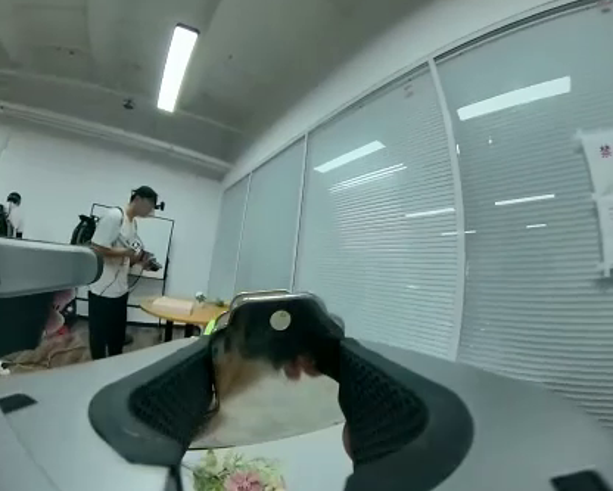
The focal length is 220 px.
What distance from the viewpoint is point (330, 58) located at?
1.660 meters

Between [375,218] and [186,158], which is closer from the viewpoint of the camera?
[375,218]

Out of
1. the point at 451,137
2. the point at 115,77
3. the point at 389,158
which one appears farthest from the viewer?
the point at 115,77

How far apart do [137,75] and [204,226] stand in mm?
2586

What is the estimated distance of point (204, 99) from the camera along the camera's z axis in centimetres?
273.3

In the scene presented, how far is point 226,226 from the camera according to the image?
295.9 centimetres

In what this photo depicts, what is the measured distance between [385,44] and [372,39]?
20.0 cm

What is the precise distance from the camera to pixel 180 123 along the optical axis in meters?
2.958

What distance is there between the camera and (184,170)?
123.92 inches

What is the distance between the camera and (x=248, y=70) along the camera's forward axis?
2.276 m

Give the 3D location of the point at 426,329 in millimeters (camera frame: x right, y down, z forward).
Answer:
(518, 360, 892)

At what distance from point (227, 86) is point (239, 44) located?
702 mm

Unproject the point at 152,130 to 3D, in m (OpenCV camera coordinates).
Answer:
(-2.382, -1.805, 2.710)

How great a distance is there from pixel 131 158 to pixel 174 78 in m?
1.817

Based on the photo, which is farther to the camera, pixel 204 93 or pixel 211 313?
pixel 204 93

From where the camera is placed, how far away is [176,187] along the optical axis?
3.042 metres

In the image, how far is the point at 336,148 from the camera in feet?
4.907

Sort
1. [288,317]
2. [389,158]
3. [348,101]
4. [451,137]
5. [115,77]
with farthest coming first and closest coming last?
[115,77] → [348,101] → [389,158] → [451,137] → [288,317]

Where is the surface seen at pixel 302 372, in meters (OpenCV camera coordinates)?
(-0.001, 0.056, 0.093)

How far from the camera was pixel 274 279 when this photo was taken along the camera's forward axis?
182.3 cm

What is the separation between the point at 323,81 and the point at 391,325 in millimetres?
1970

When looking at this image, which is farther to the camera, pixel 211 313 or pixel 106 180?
pixel 106 180

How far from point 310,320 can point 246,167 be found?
293.3cm
